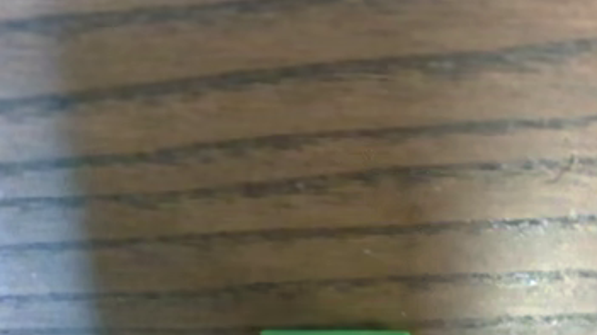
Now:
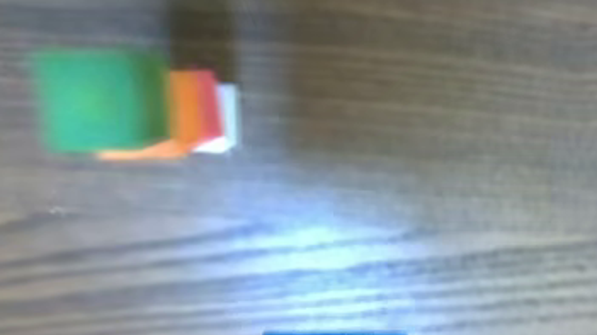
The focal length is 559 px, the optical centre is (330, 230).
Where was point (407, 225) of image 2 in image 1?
out of view
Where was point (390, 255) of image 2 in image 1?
out of view
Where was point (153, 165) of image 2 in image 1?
out of view
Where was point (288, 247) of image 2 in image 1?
out of view
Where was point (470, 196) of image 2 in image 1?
out of view
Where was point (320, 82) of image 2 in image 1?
out of view
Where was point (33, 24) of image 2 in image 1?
out of view
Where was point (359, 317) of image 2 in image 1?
out of view
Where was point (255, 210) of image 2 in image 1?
out of view
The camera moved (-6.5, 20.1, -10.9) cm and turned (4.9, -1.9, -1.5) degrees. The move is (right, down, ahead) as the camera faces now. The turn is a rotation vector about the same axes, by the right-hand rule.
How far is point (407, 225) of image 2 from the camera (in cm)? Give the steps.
In image 1: out of view, so can't triangulate
Estimated depth ≈ 25.5 cm
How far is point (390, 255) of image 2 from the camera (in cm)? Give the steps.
In image 1: out of view, so can't triangulate
Estimated depth ≈ 25.9 cm
